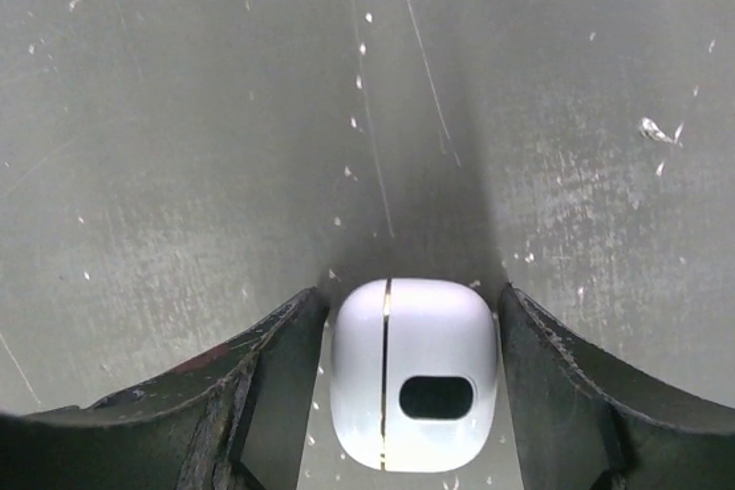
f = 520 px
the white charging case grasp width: 4.4 centimeters
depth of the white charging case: 13.3 centimeters
